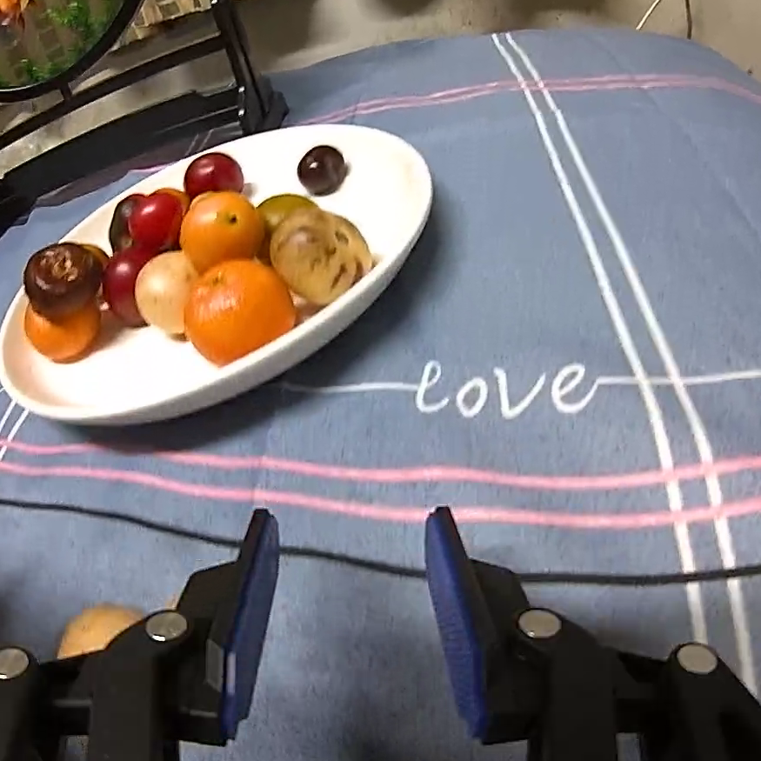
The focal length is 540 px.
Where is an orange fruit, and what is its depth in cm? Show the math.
Location: (241, 310)
Edges: (187, 335), (283, 281)
Size in the image = √((283 - 187)² + (335 - 281)²) = 110 px
Physical size ≈ 4.4 cm
Distance from the camera = focal length × physical size / size in the image = 540 × 4.4 / 110 = 21.6 cm
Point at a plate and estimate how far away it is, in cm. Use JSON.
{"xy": [135, 377], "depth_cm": 24.4}
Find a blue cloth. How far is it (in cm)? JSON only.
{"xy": [662, 334], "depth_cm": 17.8}
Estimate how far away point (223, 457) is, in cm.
20.3
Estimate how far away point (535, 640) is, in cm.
7.3
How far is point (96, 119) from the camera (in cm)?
104.8
